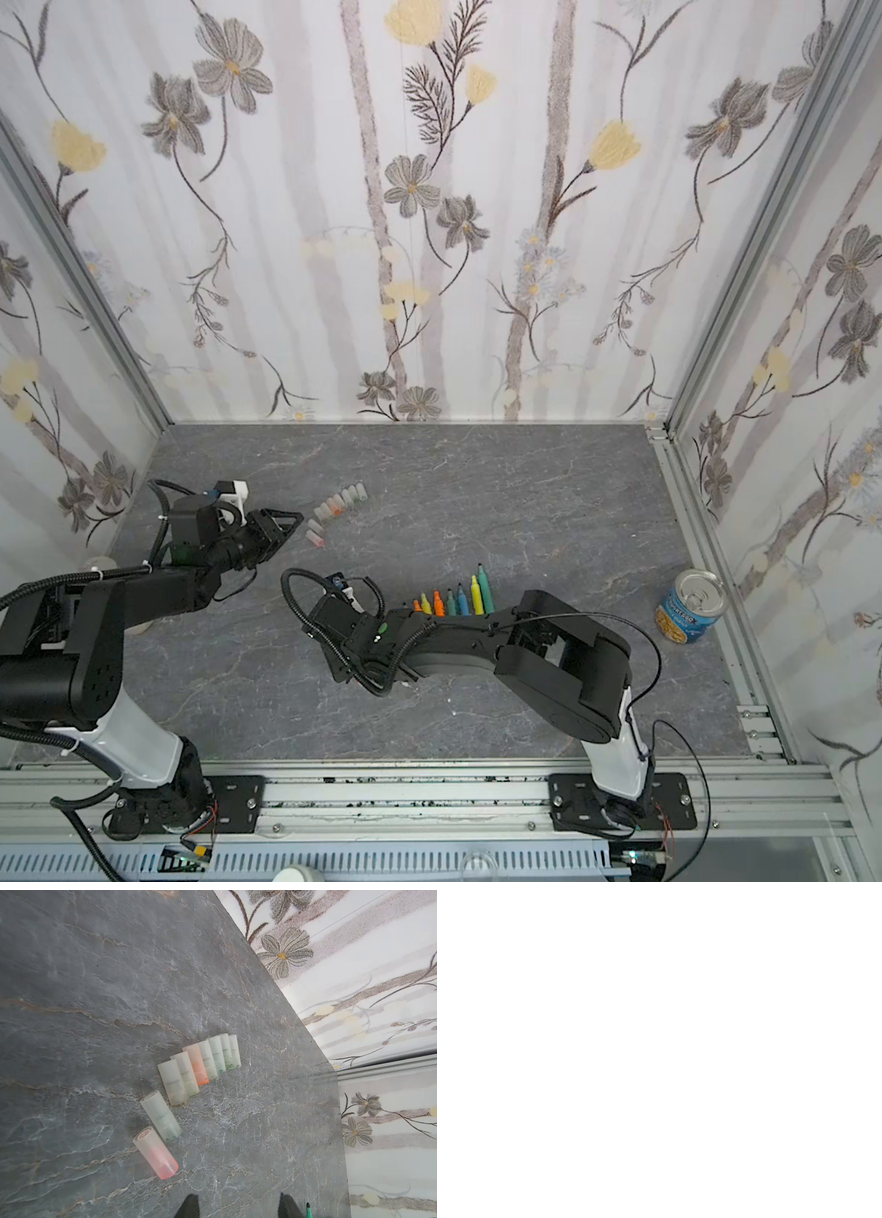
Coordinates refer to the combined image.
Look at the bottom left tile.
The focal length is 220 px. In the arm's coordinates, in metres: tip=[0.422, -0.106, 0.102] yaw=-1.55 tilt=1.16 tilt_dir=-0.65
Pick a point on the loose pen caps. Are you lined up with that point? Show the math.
Loose pen caps: pixel (189, 1072)
Spot straight below the gripper: (125, 1190)
Offset right in the image ≈ 0.033 m
Offset up in the image ≈ 0.086 m
Image right, in the arm's axes = (cos(yaw), sin(yaw)) = (cos(-1.55), sin(-1.55)) = (0.021, -1.000)
Image up, in the arm's axes = (-sin(yaw), cos(yaw)) = (1.000, 0.021)
Move = offset right × image right + offset up × image up = 0.033 × (0.021, -1.000) + 0.086 × (1.000, 0.021) = (0.087, -0.031) m
New position = tip + move = (0.422, -0.106) + (0.087, -0.031) = (0.509, -0.137) m
Distance to move = √(0.087² + (-0.031)²) = 0.092 m
Lined up (within 0.02 m)? 0.092 ≥ 0.02, so no
